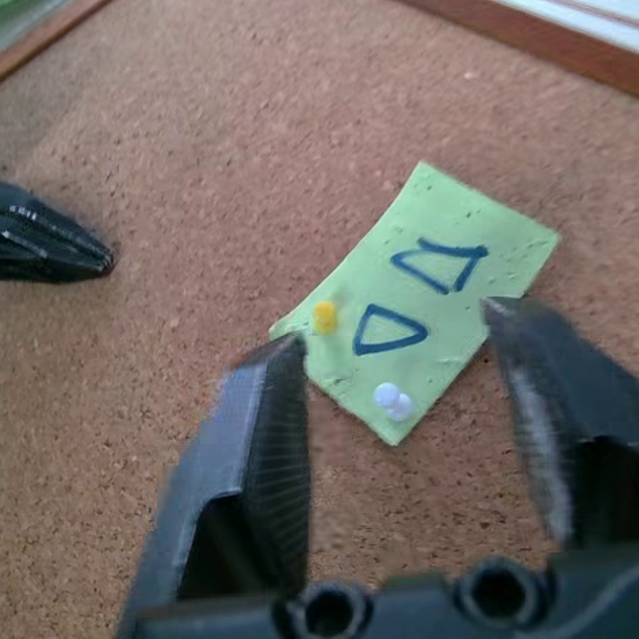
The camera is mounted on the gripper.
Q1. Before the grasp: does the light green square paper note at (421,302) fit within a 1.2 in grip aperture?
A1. no

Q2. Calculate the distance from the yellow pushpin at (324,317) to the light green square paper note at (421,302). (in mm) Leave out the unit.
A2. 31

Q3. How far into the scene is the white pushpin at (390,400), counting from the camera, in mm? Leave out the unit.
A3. 154

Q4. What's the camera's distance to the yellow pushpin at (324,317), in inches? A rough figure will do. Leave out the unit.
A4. 7

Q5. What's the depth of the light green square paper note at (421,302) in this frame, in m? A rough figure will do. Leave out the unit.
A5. 0.17

